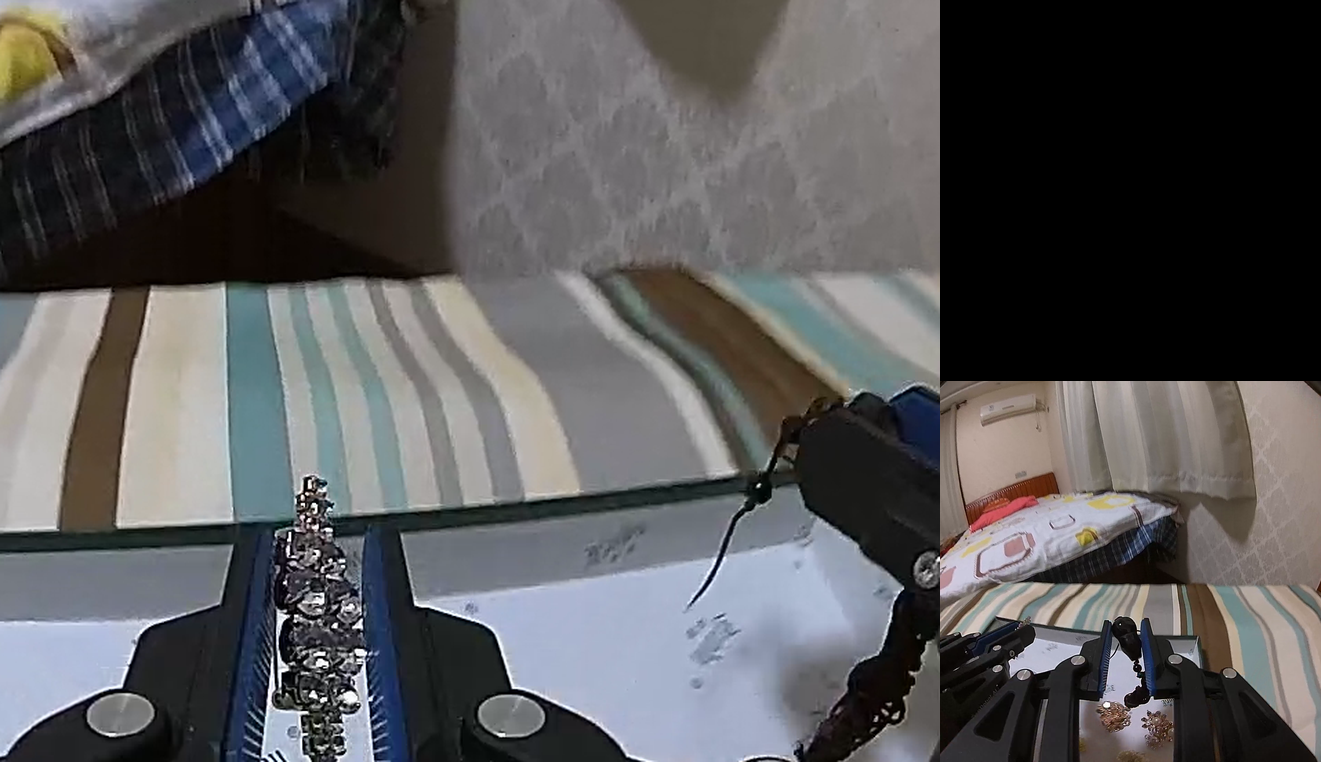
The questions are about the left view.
Is the striped bedspread near [43, 405] more in the foreground than the surface at [479, 54]? Answer yes or no.
yes
Check whether the surface at [252, 347] lies at a greater depth than the surface at [731, 197]. Answer yes or no.
no
Estimate depth: the surface at [481, 523]. (Unit: m)
0.212 m
Okay, the surface at [584, 572] versus the surface at [440, 213]: which one's closer to the camera?
the surface at [584, 572]
depth of the surface at [413, 14]
(Unit: m)
0.856 m
need distance the surface at [413, 14] to the surface at [479, 54]
(Unit: m)
0.085 m
